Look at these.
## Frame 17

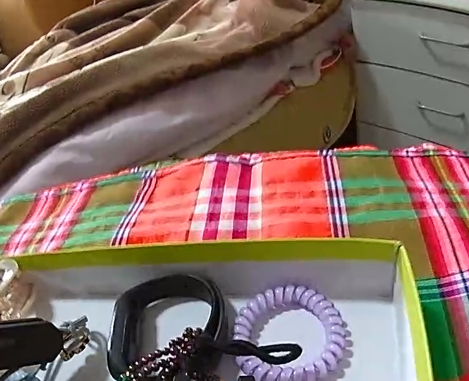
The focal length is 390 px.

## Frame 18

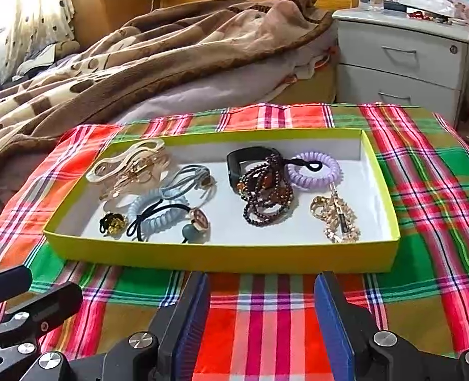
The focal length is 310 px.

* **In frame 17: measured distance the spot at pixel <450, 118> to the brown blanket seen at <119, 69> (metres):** 0.600
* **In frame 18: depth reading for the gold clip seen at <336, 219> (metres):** 0.239
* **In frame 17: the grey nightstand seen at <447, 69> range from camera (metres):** 0.634
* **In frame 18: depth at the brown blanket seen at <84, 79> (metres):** 0.842
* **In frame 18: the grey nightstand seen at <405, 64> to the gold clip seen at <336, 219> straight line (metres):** 0.728
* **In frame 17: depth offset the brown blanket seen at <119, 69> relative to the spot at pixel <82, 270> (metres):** 0.375
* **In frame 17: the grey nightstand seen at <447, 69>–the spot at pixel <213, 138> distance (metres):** 0.457
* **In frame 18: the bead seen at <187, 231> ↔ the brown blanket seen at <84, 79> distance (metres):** 0.827
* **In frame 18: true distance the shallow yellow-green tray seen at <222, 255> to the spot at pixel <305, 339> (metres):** 0.076
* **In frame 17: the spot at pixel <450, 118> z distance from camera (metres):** 0.676
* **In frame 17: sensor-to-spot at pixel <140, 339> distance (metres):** 0.173
